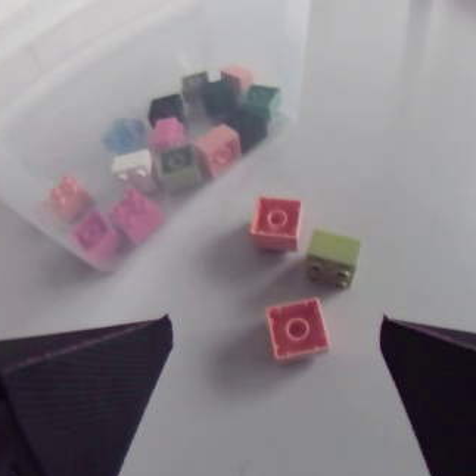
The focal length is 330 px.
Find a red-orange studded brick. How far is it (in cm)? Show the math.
Location: (276, 221)
Opposite edges: (273, 249), (277, 198)
Span in pixels = sqrt((277 - 273)^2 + (249 - 198)^2) = 51 px
Physical span ≈ 3.7 cm
Depth = focal length * physical span / span in pixels = 330 * 3.7 / 51 = 23.9 cm
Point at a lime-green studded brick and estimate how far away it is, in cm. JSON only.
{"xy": [332, 258], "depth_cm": 19.7}
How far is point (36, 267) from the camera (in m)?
0.247
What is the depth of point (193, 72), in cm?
17.8
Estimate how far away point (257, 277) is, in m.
0.229
